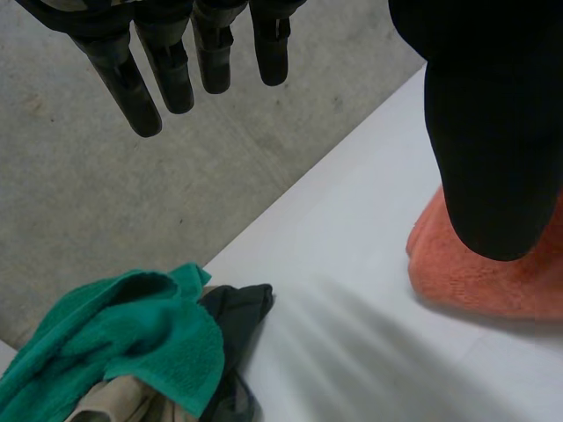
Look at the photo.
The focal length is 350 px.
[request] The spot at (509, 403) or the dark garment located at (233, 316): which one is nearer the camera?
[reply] spot at (509, 403)
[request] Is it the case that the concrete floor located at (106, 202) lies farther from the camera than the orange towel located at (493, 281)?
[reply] Yes
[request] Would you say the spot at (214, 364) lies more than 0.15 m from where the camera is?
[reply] Yes
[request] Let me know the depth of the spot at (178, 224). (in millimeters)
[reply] 679
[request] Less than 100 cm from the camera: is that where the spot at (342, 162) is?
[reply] Yes
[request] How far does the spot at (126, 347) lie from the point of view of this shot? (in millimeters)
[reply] 289
